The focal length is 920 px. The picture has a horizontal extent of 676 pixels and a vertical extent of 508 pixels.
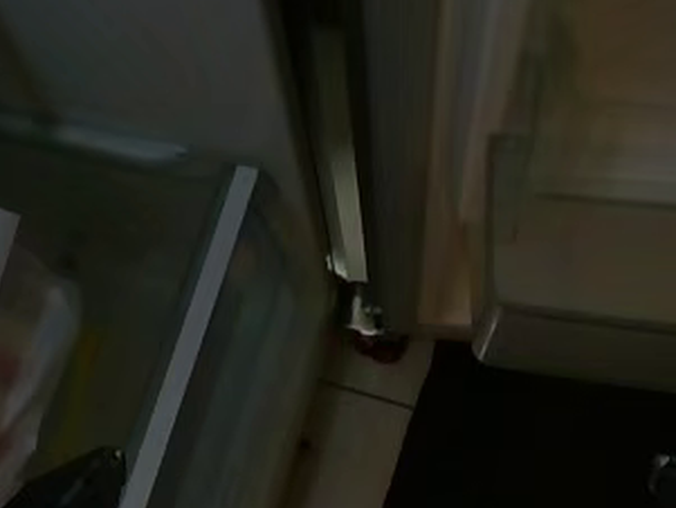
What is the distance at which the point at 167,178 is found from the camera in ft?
1.734

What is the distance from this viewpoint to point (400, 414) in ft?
2.643

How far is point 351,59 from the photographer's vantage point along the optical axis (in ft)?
1.255

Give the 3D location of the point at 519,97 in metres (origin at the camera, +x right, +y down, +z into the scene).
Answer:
(0.069, -0.059, 0.358)

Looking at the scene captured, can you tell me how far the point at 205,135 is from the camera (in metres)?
0.492

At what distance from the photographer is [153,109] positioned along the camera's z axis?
0.475m

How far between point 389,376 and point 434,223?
1.141ft

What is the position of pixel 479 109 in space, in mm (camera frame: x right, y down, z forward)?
(54, -55, 360)

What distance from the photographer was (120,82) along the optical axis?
1.498 ft

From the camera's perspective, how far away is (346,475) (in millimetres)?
783

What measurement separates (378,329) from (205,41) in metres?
0.406

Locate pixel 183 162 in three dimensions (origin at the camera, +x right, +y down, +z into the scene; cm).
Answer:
(-8.7, -5.0, 51.9)

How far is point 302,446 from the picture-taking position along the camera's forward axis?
79.9 cm

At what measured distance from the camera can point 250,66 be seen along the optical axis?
1.378 ft

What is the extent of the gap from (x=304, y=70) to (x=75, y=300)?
16.7cm

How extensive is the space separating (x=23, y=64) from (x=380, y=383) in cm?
45.7

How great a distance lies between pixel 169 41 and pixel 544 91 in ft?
0.540
